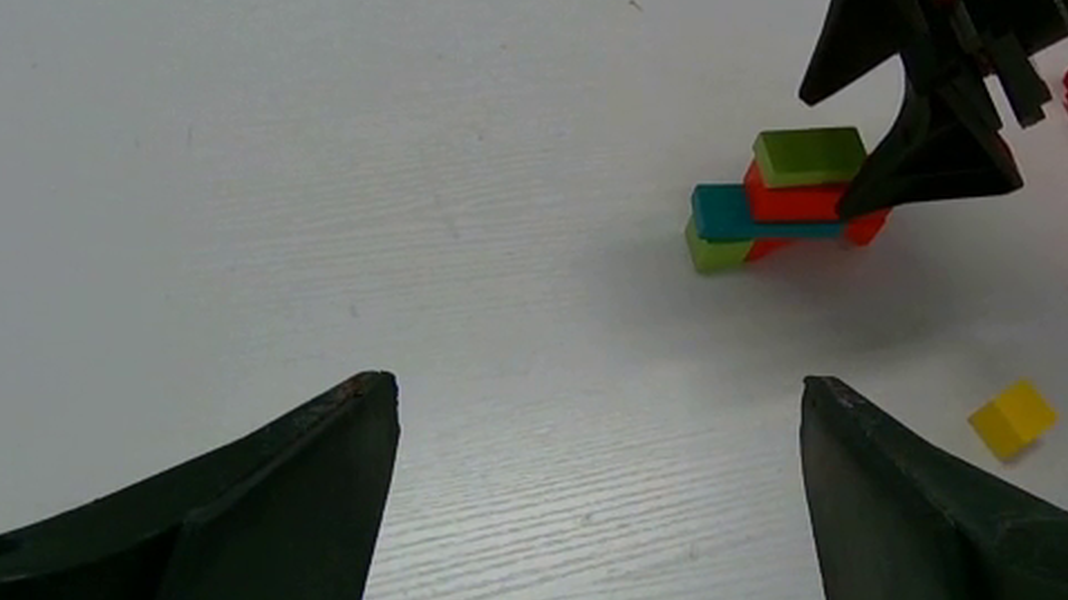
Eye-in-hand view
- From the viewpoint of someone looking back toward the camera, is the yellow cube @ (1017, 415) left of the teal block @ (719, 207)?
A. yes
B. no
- A
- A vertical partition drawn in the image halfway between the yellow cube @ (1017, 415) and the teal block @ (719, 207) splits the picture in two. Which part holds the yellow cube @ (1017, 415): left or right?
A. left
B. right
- B
